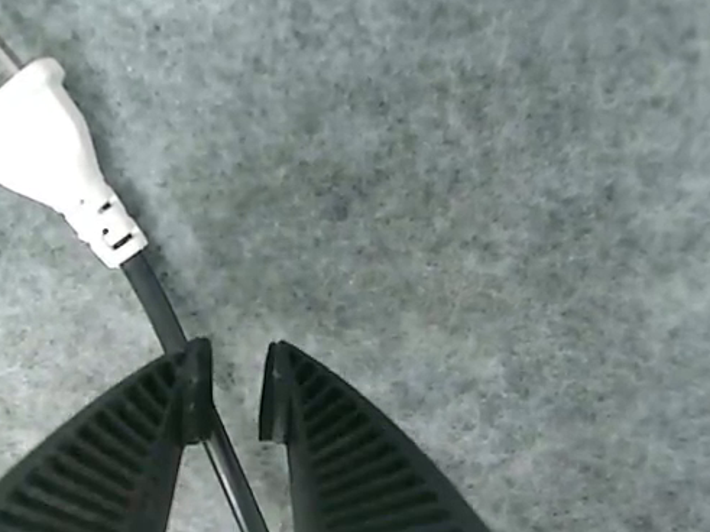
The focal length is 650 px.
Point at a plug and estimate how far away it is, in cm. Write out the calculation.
Pixel: (26, 133)
Edge pixels: (1, 184), (67, 92)
Apparent size = sqrt((67 - 1)^2 + (184 - 92)^2) = 113 px
Real size ≈ 2.1 cm
Distance from the camera = focal length * real size / apparent size = 650 * 2.1 / 113 = 12.1 cm
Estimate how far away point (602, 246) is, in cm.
13.1
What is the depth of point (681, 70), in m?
0.125
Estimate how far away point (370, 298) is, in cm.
13.4
